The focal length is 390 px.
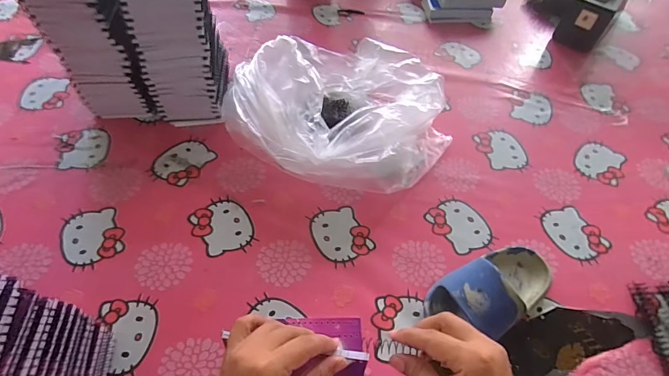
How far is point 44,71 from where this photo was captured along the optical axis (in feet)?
2.239

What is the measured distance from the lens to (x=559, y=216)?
547mm

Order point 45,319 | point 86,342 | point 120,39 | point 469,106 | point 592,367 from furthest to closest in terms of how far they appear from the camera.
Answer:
1. point 469,106
2. point 120,39
3. point 592,367
4. point 86,342
5. point 45,319

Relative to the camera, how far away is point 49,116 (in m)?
0.618

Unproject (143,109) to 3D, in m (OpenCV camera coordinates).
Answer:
(-0.300, -0.123, 0.610)

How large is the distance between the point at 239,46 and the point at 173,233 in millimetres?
401

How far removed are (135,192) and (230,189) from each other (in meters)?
0.130

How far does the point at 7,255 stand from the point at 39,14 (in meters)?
0.298

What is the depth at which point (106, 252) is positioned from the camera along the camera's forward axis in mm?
484

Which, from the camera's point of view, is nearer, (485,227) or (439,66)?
(485,227)

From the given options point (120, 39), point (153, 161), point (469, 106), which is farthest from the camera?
point (469, 106)

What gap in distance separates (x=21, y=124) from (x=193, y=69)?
0.305 metres

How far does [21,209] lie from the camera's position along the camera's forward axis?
1.687 feet

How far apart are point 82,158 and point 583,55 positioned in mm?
912

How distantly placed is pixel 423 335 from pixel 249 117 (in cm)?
38.7

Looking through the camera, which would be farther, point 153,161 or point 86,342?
point 153,161

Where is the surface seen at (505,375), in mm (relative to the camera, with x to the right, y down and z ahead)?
(128, 141, 291)

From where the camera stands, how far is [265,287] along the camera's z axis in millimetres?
470

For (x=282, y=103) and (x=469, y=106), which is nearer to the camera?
(x=282, y=103)

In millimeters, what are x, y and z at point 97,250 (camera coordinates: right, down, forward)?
(-299, 78, 489)

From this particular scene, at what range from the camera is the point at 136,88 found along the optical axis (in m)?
0.569

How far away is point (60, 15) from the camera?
486 mm

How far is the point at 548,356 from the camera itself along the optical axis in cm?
43.7
